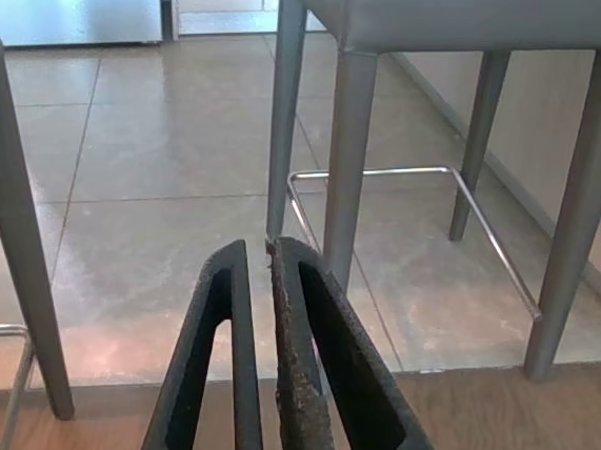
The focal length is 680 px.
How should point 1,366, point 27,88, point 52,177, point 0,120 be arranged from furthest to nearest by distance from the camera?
point 27,88, point 52,177, point 1,366, point 0,120

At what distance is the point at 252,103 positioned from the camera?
202.9 centimetres

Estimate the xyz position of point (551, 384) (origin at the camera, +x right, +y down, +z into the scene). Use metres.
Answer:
(0.390, 0.253, 1.112)

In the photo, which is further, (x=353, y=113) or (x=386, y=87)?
(x=386, y=87)

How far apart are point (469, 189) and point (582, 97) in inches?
9.65

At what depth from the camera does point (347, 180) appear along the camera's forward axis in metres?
0.88

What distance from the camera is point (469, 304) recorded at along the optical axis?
1.27 meters

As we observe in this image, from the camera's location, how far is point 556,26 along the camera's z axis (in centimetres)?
81.9

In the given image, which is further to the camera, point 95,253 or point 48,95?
point 48,95

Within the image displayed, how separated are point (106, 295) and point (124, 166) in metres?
0.52

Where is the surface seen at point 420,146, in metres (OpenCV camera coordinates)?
(0.302, -0.196, 1.831)

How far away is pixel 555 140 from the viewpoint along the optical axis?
53.71 inches

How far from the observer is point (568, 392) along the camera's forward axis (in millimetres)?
1097

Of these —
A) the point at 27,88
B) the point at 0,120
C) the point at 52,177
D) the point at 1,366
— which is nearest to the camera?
the point at 0,120

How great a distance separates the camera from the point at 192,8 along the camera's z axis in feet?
8.14

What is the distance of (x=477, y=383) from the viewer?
1099mm

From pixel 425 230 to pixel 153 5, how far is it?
1.39 metres

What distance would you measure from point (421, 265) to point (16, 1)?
1.71 m

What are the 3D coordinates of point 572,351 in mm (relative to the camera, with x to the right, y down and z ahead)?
(443, 212, 1175)

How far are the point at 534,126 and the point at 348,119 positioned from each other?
0.73m

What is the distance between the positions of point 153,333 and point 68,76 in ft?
4.29

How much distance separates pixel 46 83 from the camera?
2.10m
